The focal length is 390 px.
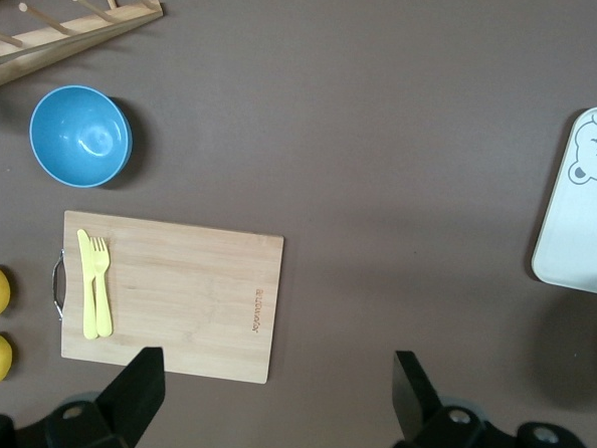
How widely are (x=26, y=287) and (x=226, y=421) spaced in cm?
38.4

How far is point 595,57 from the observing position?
21.40 inches

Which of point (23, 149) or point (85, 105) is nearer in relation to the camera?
point (85, 105)

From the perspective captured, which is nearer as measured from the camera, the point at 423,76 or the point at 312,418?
the point at 423,76

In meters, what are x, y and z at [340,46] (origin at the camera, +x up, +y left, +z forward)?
(0.251, -0.059, 0.548)

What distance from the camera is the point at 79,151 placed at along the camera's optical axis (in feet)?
1.844

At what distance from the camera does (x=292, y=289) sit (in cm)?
60.4

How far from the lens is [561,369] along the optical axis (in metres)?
0.613

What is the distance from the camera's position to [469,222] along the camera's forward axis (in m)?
0.583

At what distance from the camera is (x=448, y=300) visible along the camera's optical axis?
0.601m

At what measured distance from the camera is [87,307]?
1.962 feet

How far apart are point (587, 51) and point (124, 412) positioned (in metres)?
0.696

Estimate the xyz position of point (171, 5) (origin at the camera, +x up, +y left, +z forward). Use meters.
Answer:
(0.306, 0.178, 0.545)

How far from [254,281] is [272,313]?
0.189 ft

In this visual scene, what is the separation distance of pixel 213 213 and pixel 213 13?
0.283m

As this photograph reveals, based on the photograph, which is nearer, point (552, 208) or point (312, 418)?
point (552, 208)

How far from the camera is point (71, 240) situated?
0.588m

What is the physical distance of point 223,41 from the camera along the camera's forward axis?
55.1cm

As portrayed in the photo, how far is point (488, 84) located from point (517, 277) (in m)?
0.293

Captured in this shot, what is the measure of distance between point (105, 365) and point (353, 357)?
0.401 meters

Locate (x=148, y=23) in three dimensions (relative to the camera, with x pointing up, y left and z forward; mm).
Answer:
(283, 212, 549)
